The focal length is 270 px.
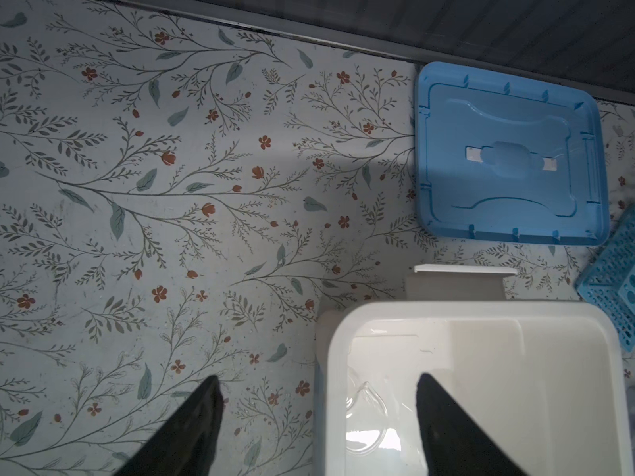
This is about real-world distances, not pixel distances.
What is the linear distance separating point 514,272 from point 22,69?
54.4 cm

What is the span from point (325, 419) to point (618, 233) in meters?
0.567

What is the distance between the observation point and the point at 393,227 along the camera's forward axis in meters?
0.371

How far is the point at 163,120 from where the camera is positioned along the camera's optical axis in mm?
327

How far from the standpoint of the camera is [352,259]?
1.166 ft

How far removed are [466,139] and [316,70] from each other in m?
0.241

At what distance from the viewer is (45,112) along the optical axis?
303 mm

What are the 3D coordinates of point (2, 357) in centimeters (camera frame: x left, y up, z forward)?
(32.0, -11.4, 27.2)

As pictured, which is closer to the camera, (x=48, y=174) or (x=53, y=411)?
(x=53, y=411)

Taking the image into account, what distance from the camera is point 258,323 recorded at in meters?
0.324

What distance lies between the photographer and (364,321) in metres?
0.173

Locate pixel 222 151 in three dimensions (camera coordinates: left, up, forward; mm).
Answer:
(120, 101, 337)

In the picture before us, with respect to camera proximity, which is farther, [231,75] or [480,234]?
[480,234]

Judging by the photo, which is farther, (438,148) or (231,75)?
(438,148)

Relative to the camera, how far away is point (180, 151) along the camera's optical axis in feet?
1.075

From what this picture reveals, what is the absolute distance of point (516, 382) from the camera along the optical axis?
276mm

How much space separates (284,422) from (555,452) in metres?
0.266

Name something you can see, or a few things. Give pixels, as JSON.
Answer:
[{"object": "clear flask", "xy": [365, 415]}]
